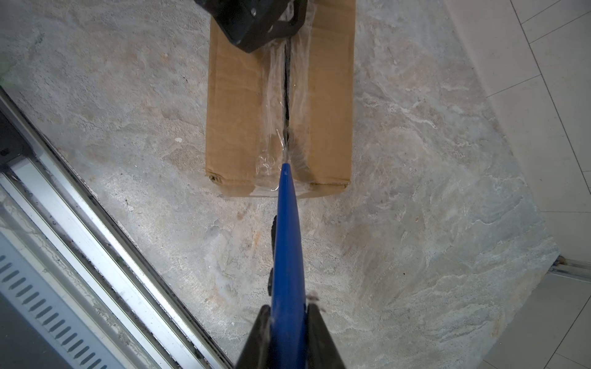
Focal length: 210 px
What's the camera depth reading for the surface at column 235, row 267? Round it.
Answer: Its depth is about 32 cm.
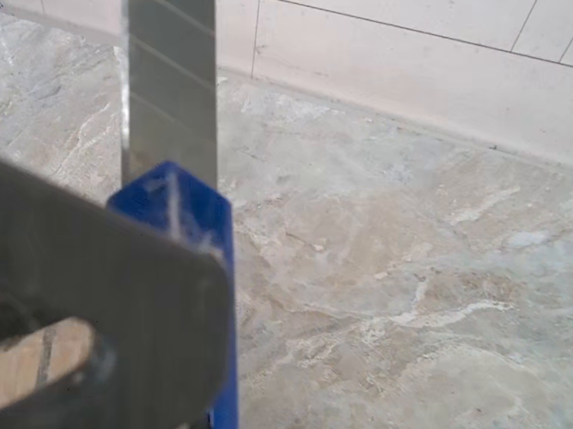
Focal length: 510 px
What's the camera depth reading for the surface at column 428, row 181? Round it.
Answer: Its depth is about 53 cm.
